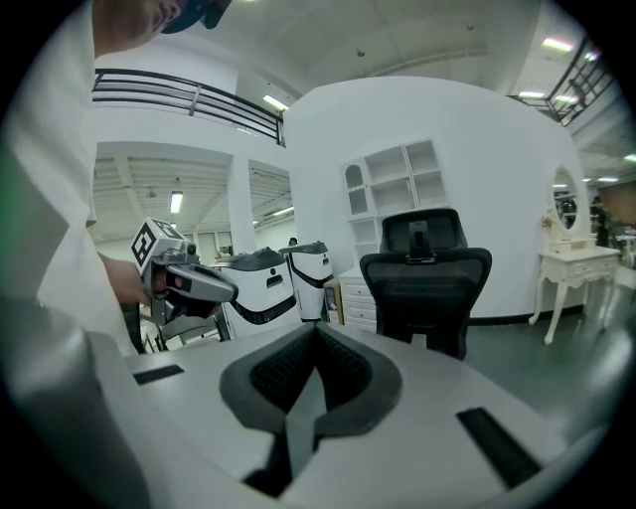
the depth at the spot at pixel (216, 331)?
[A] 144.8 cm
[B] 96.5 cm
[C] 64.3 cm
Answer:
A
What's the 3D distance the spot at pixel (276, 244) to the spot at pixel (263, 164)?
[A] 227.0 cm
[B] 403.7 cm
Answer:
B
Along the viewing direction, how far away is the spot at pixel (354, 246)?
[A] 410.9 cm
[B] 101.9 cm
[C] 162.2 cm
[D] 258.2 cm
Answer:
C
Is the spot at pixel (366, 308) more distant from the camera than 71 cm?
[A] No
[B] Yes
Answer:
B
